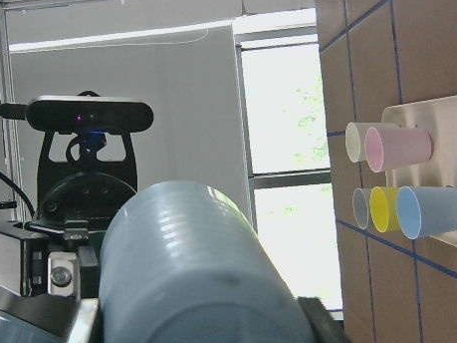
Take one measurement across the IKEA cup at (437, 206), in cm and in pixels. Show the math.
True span ≈ 6.5 cm
Opposite edges: (437, 186), (437, 233)
Apparent span = 233 - 186 = 47 px
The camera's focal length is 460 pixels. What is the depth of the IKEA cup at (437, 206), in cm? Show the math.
Depth = focal length × true span / apparent span = 460 × 6.5 / 47 = 63.6 cm
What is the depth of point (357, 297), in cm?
121.9
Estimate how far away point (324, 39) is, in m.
1.266
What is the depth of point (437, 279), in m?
0.775
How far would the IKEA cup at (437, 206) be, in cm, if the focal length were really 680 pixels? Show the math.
Depth = focal length × true span / apparent span = 680 × 6.5 / 47 = 94.0 cm
